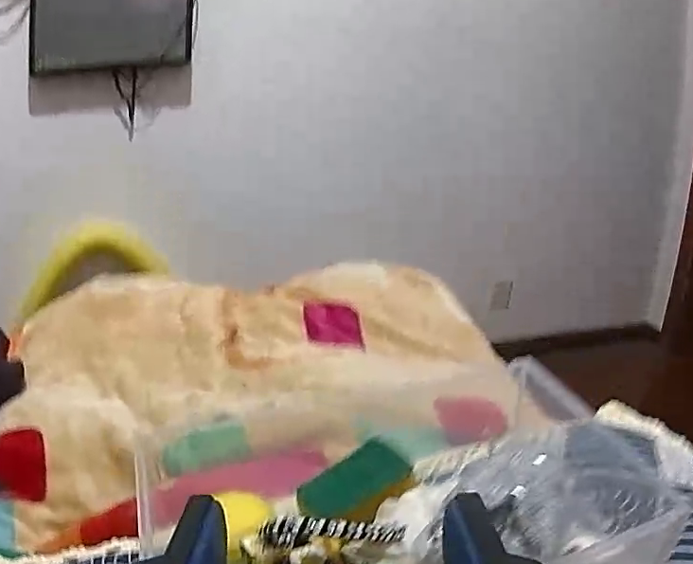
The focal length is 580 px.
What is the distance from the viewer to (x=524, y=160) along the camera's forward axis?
1835 millimetres

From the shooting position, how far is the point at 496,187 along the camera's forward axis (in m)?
1.825

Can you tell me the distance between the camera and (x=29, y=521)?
0.488 metres

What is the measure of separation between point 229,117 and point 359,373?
97.8 cm

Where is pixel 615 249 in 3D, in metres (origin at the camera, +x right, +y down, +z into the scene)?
(1.060, -0.153, 2.131)

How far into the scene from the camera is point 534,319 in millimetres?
2082

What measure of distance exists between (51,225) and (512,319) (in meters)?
1.540

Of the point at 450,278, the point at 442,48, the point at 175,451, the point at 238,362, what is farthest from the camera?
the point at 450,278

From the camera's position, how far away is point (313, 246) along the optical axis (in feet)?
5.442

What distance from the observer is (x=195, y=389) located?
67.4cm

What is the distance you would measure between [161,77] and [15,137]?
1.298ft

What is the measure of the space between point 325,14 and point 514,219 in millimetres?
910

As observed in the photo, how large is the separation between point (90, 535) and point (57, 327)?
405 mm

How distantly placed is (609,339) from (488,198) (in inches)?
36.84

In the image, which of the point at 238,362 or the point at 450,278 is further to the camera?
the point at 450,278

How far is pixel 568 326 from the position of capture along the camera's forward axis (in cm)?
216.5

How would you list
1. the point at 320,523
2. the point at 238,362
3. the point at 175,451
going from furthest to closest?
the point at 238,362 → the point at 175,451 → the point at 320,523

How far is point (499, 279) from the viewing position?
1.956 metres

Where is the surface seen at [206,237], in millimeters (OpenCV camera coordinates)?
(-372, -125, 1532)

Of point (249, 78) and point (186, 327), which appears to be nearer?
point (186, 327)

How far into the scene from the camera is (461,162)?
5.742 ft

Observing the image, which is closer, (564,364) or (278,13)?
(278,13)

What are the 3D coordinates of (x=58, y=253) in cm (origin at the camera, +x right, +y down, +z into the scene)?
(-73.5, -9.2, 136.5)
